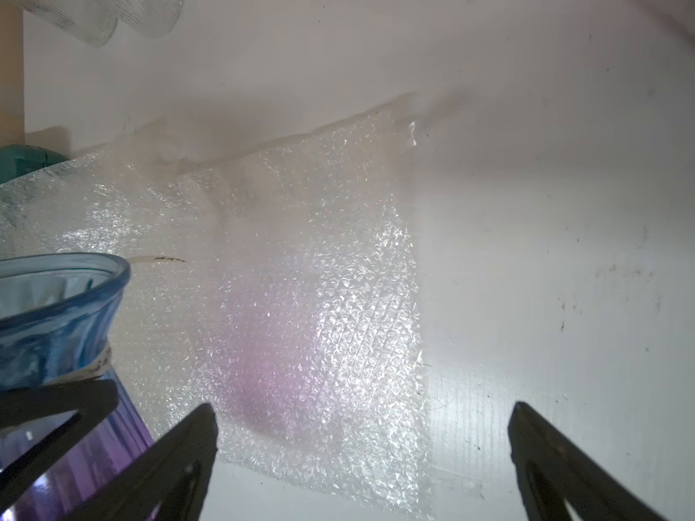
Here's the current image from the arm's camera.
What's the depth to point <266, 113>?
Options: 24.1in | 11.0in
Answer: 11.0in
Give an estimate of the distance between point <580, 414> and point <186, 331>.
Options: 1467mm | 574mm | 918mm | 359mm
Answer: 359mm
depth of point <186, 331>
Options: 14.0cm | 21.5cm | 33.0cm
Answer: 33.0cm
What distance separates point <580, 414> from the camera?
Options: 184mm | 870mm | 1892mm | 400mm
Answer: 184mm
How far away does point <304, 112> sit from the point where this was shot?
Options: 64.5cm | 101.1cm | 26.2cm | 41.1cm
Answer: 26.2cm
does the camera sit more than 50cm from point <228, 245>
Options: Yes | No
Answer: No
